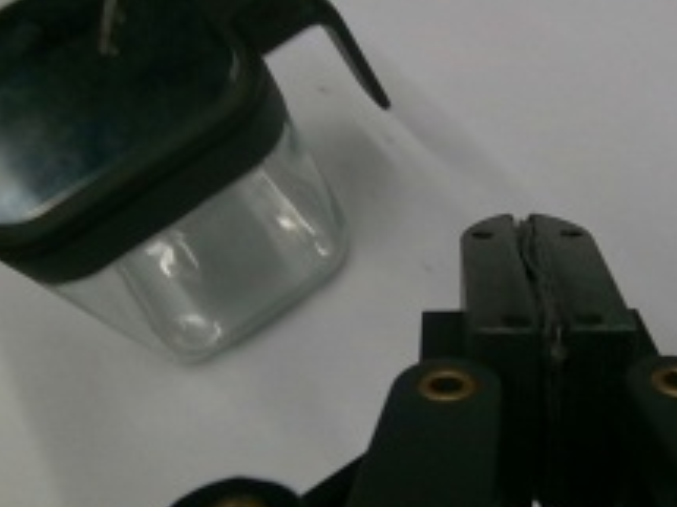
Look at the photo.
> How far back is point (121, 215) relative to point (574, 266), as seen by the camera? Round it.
About 7 centimetres.
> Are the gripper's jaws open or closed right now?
The gripper's jaws are closed.
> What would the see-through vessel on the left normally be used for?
Holding food, liquid or other contents
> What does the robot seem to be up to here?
It seems to be approaching or working near a clear container with a dark top.
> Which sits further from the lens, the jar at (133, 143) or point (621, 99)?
Point (621, 99).
